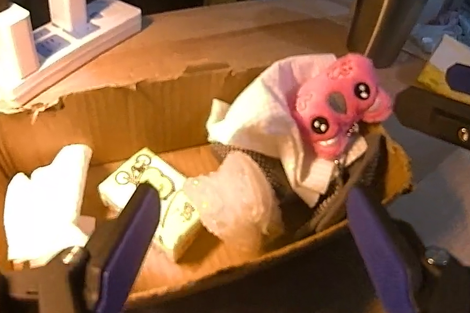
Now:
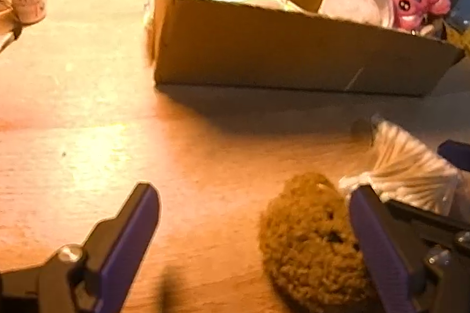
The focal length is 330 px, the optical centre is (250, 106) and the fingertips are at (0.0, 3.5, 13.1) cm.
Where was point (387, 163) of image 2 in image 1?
out of view
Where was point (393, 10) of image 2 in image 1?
[302, 140]
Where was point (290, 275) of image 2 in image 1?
out of view
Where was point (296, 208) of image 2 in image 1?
out of view
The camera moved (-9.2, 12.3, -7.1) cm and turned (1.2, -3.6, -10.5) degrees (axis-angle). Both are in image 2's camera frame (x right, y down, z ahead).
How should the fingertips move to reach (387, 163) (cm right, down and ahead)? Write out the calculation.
Match in image 1: out of view, so can't triangulate
Estimated depth ≈ 18.7 cm
Right of the camera ≈ 8.3 cm
Down from the camera ≈ 3.5 cm
Offset = (right, down, depth) − fingertips = (8.3, 3.5, 18.7) − (0.0, 3.5, 13.1) = (8.3, 0.0, 5.6) cm
Is that point where the fingertips would close? no
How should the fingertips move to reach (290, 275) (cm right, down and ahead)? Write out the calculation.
Match in image 1: out of view, so can't triangulate
Estimated depth ≈ 11.9 cm
Right of the camera ≈ 1.6 cm
Down from the camera ≈ 6.8 cm
Offset = (right, down, depth) − fingertips = (1.6, 6.8, 11.9) − (0.0, 3.5, 13.1) = (1.6, 3.3, -1.2) cm
Is that point where the fingertips would close? no
